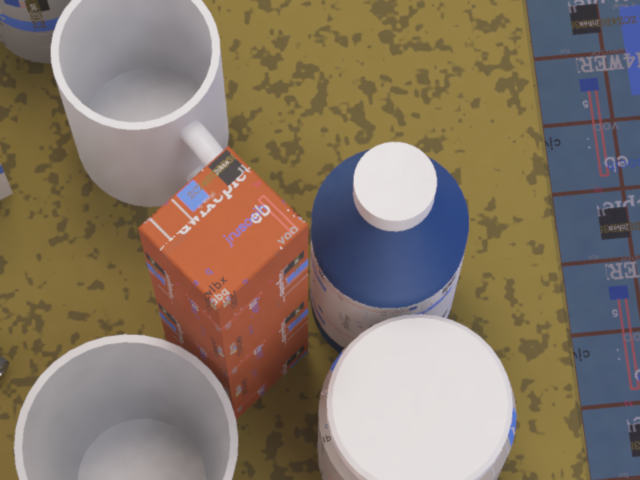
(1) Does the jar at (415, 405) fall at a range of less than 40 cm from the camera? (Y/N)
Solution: N
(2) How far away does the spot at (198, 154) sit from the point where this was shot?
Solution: Roughly 87.0 cm.
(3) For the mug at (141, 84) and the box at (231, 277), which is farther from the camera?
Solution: The mug.
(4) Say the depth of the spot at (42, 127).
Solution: Somewhere near 96.3 cm.
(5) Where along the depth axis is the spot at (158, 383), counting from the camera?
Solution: The depth is 88.2 cm.
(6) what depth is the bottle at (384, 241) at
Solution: Estimated at 80.4 cm.
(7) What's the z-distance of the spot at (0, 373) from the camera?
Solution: I'd estimate 92.1 cm.
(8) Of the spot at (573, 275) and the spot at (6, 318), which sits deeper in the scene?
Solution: The more distant is the spot at (573, 275).
